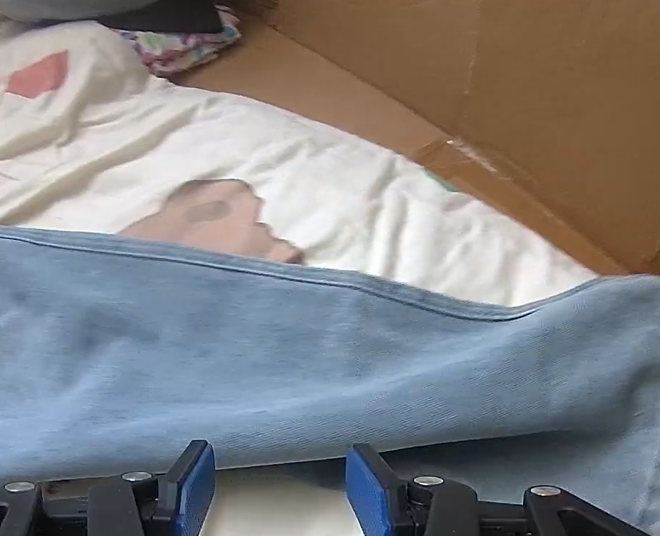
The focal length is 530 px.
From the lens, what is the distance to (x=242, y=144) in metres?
0.451

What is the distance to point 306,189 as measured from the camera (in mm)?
416

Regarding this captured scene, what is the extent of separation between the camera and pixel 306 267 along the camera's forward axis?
35.9 centimetres

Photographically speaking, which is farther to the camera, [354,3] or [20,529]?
[354,3]

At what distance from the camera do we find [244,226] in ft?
1.291

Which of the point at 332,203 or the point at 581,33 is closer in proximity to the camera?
the point at 581,33

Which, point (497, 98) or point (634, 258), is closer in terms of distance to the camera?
point (634, 258)

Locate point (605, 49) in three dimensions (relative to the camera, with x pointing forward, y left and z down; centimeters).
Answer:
(31.5, -18.8, -15.2)

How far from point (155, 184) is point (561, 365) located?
0.330 meters

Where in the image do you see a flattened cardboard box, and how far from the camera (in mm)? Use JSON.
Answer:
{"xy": [550, 74], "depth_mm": 367}

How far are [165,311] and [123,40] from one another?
0.349 meters

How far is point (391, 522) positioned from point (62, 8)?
60.9 cm

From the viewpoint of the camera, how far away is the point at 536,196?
43.7cm

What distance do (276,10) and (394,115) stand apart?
23.7 cm

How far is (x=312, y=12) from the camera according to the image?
57.2 cm

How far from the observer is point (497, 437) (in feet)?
0.839

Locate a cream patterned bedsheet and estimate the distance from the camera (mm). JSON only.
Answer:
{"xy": [369, 212], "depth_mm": 400}

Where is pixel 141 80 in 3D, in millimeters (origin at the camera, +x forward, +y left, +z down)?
(530, 195, -203)

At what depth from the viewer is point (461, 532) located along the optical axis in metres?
0.076
